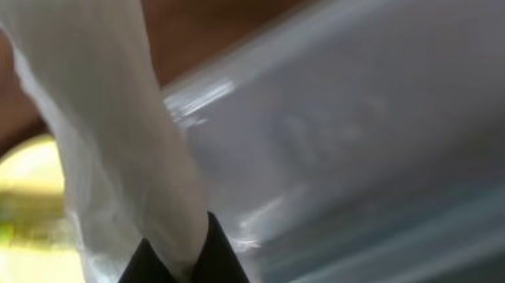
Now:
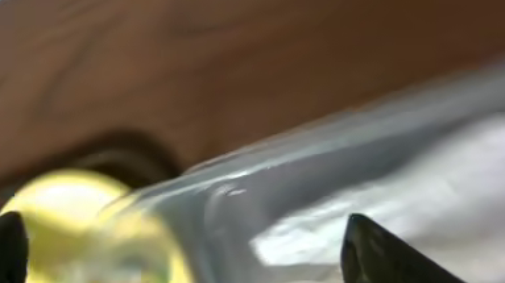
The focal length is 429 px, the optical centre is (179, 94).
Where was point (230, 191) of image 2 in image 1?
[196, 121]
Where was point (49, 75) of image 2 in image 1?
[1, 56]
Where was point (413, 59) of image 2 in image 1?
out of view
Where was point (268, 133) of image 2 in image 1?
[213, 65]
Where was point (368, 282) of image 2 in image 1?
on the gripper
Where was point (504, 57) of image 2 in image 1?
out of view
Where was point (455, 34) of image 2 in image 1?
out of view
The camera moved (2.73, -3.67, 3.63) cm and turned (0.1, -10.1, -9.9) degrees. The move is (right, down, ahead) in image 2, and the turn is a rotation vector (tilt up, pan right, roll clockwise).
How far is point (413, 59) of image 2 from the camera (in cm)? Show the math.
Same point in image 1: out of view, so can't triangulate
Estimated depth: about 24.4 cm
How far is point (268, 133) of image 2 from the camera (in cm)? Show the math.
Same point in image 1: (213, 65)
Lens distortion: small
With the camera's turn undone = (213, 65) rotated by (-0.1, 10.1, 9.9) degrees = (295, 78)
Shift in y = 78 - 133 = -55 px
Pixels from centre = 78 - 94 = -16 px
Depth = (focal length * move down - pixels from centre * move ahead) / shift = (429 * (-3.67) - (-16) * 3.63) / (-55) = (-1574.43 - (-58.08)) / (-55) = -1516.35 / (-55) = 27.6 cm
